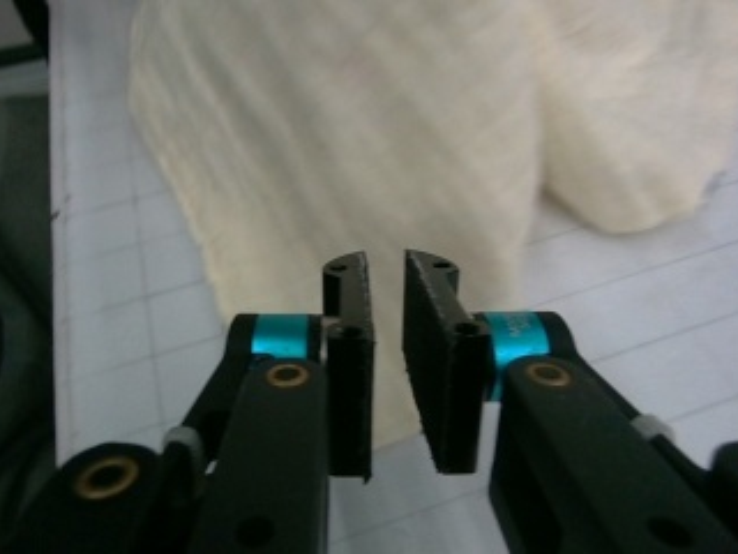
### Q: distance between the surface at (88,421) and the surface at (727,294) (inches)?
Approximately 7.0 inches

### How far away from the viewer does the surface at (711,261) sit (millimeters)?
Approximately 154 millimeters

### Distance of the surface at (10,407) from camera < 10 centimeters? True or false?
False

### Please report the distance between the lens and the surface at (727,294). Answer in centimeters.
Approximately 14.8 centimeters

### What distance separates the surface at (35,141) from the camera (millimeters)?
Approximately 270 millimeters

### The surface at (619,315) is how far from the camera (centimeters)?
Approximately 14.4 centimeters

